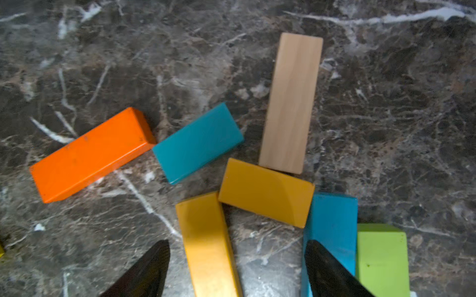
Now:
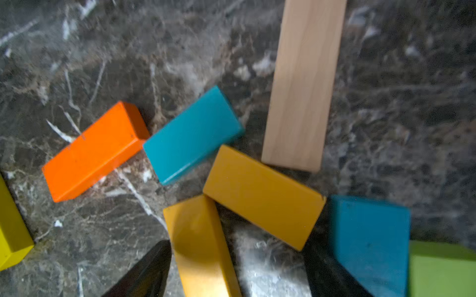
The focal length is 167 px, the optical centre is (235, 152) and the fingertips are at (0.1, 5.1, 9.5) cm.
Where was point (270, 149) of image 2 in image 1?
[266, 156]
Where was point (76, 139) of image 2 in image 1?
[75, 140]
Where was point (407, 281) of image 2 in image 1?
[356, 249]
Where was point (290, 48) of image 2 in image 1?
[283, 80]
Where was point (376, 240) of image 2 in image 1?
[337, 222]
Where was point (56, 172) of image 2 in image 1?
[50, 172]
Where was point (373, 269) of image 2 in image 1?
[336, 242]
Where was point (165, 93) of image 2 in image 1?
[171, 103]
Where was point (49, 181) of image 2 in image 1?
[39, 182]
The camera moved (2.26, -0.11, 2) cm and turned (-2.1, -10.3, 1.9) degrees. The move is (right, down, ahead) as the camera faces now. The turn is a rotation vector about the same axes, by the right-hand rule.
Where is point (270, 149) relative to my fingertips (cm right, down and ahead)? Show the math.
In image 1: (266, 156)
Lens distortion: small
Without the rotation = (266, 156) rotated by (2.1, 10.3, -1.9) degrees = (299, 148)
Disparity in x = 299 − 270 = 29 px
Pixels from centre = 299 − 235 = 64 px
Depth = (focal length × move right − pixels from centre × move ahead) ÷ disparity = (167 × 2.26 − 64 × 2) ÷ 29 = (377.42 − 128) ÷ 29 = 249.42 ÷ 29 = 8.6 cm
Right of the camera = (x − centre x) × depth ÷ focal length = (270 − 235) × 8.6 ÷ 167 = 1.8 cm
Down from the camera = (y − centre y) × depth ÷ focal length = (149 − 152) × 8.6 ÷ 167 = -0.2 cm
From the fingertips = (right, down, depth) − fingertips = (1.8, -0.2, 8.6) − (0.1, 5.1, 9.5) = (1.7, -5.3, -0.9) cm
Between the fingers? no
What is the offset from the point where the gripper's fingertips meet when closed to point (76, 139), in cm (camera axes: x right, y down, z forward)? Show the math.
In image 1: (75, 140)
Lens distortion: small
Without the rotation = (75, 140) rotated by (2.1, 10.3, -1.9) degrees = (124, 140)
Disparity in x = 124 − 76 = 48 px
Pixels from centre = 124 − 235 = -111 px
Depth = (focal length × move right − pixels from centre × move ahead) ÷ disparity = (167 × 2.26 − (-111) × 2) ÷ 48 = (377.42 − (-222)) ÷ 48 = 599.42 ÷ 48 = 12.5 cm
Right of the camera = (x − centre x) × depth ÷ focal length = (76 − 235) × 12.5 ÷ 167 = -11.9 cm
Down from the camera = (y − centre y) × depth ÷ focal length = (139 − 152) × 12.5 ÷ 167 = -1.0 cm
From the fingertips = (right, down, depth) − fingertips = (-11.9, -1.0, 12.5) − (0.1, 5.1, 9.5) = (-12.0, -6.1, 3.0) cm
Between the fingers? no
